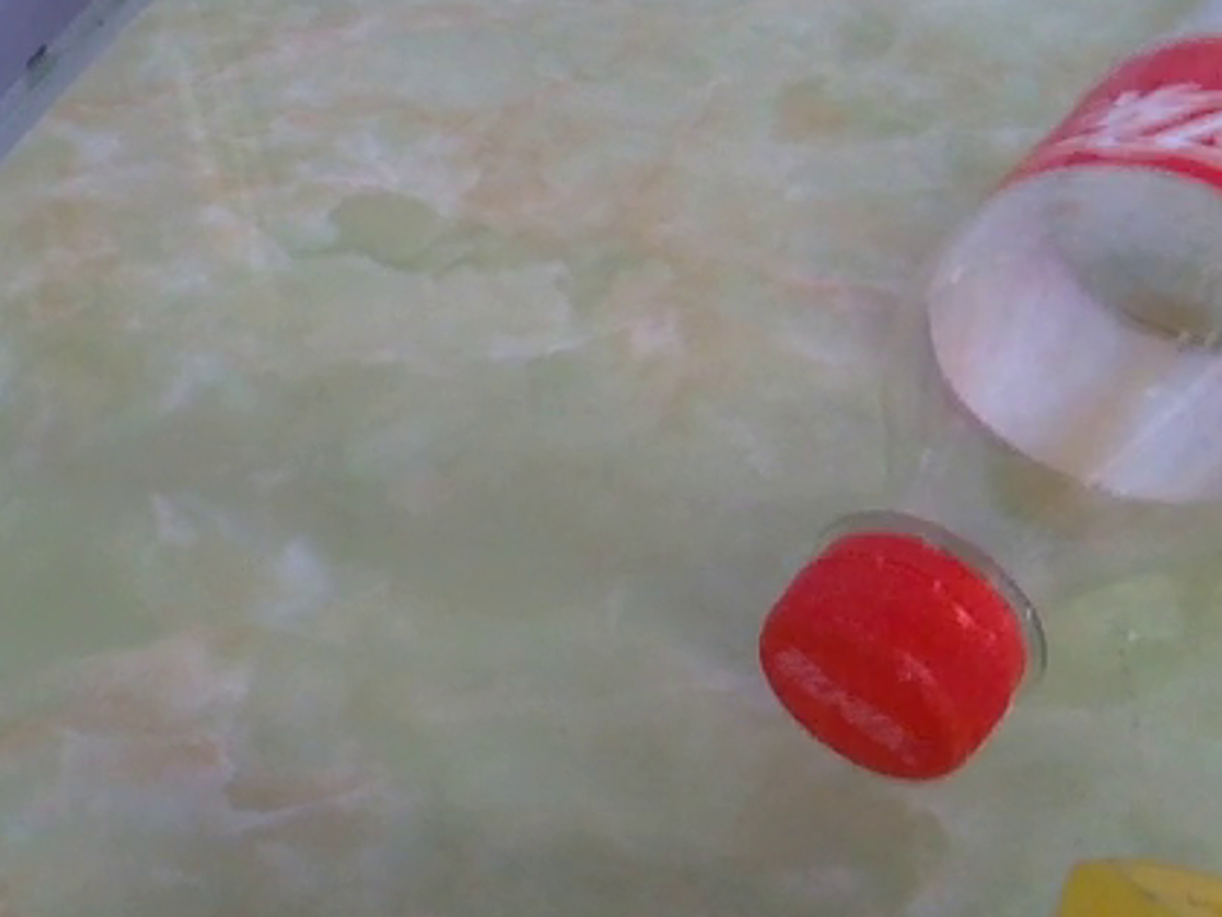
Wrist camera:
### In the camera's image, would moving the red cap at column 891, row 647 straight to the right head it toward the red-labelled bottle at column 1141, row 339?
yes

### If someone who confuses left with right were asked to point at the object on the left here, which would they point at, the red-labelled bottle at column 1141, row 339 or the red cap at column 891, row 647?
the red-labelled bottle

